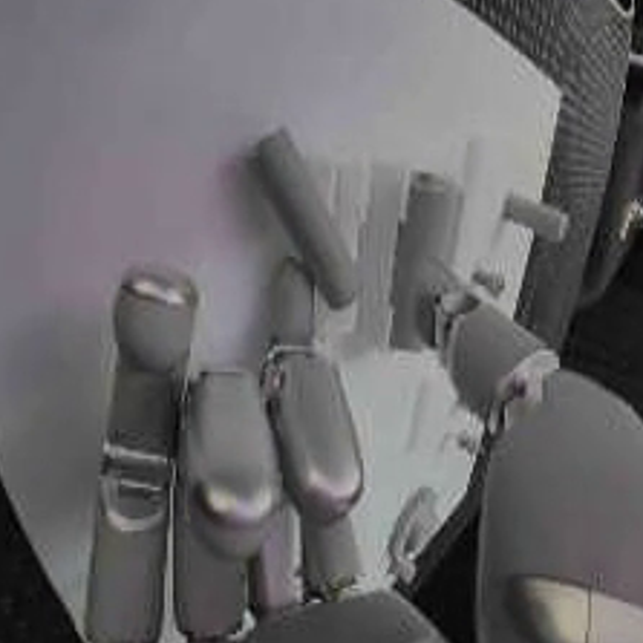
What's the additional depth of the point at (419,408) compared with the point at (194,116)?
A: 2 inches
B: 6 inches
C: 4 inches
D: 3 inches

B

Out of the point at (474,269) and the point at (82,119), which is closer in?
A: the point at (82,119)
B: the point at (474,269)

A

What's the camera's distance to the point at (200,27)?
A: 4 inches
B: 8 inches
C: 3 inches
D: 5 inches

A

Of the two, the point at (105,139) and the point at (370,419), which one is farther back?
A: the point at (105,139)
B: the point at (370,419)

B

